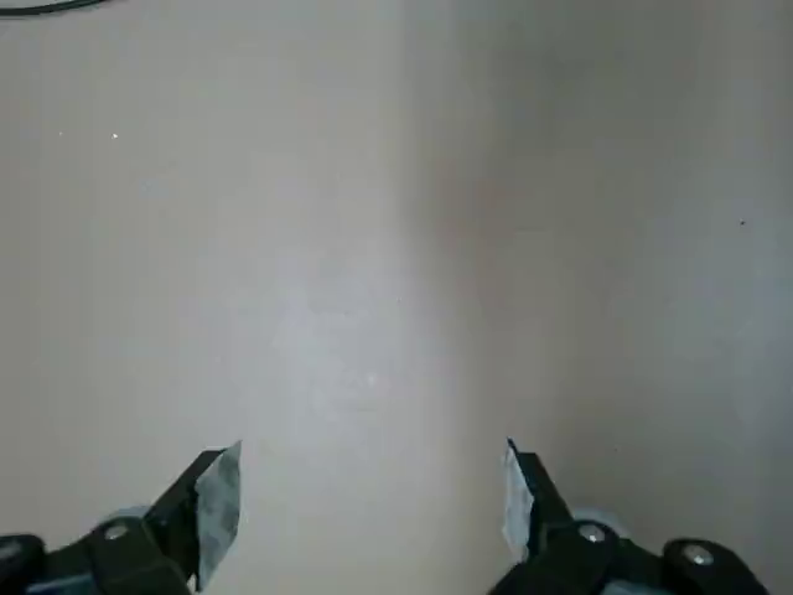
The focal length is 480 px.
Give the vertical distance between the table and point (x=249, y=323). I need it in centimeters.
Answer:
0.0 cm
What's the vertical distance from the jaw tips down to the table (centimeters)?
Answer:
28.7 cm
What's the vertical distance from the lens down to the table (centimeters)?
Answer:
42.9 cm
